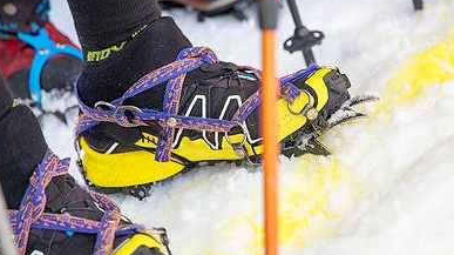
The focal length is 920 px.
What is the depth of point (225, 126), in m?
0.936
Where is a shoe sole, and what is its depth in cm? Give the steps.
Pixel: (198, 152)
Opposite edges: (86, 180), (349, 95)
Size in pixels = sqrt((349 - 86)^2 + (180 - 95)^2) = 276 px
Physical size ≈ 29.6 cm
Depth = focal length * physical size / size in pixels = 920 * 29.6 / 276 = 98.7 cm
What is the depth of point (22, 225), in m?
0.852
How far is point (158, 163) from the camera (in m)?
0.993
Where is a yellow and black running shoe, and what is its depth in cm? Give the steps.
Pixel: (200, 120)
Opposite edges: (78, 148), (347, 87)
Size in pixels = sqrt((347 - 78)^2 + (148 - 87)^2) = 276 px
Physical size ≈ 28.8 cm
Depth = focal length * physical size / size in pixels = 920 * 28.8 / 276 = 96.0 cm
